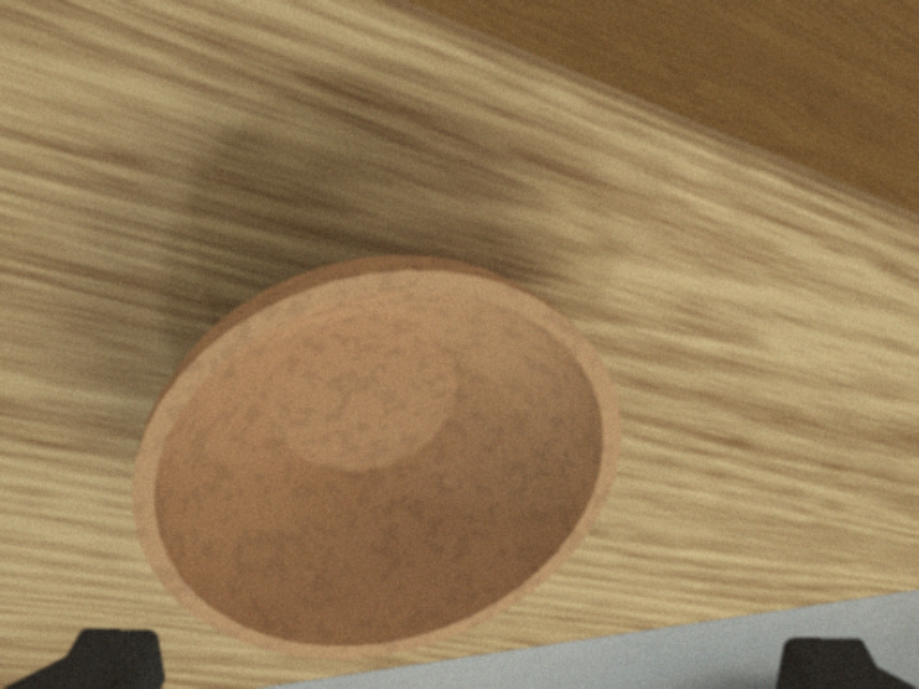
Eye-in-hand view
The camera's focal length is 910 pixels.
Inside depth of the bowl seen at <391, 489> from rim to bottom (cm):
4 centimetres
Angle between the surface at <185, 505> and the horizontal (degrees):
62 degrees
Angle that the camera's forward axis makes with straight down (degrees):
35 degrees
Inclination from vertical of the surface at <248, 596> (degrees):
17 degrees
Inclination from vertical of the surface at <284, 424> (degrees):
89 degrees
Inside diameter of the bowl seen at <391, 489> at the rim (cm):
11 centimetres
